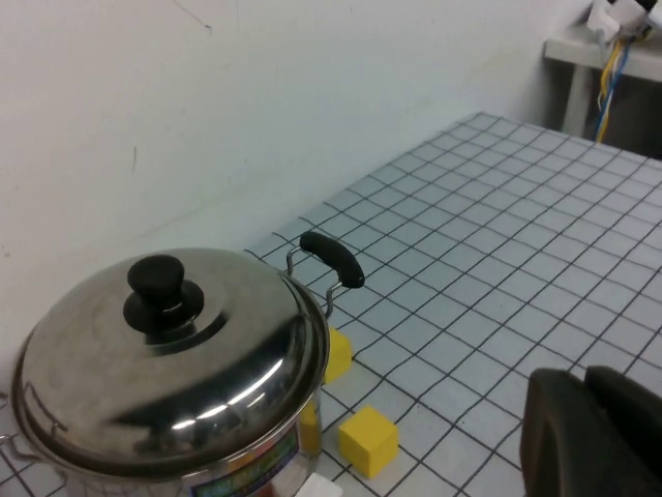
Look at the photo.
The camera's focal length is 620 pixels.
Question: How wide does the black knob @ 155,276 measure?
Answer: around 3.6 centimeters

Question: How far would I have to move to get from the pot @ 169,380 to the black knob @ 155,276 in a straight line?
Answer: around 6.8 centimeters

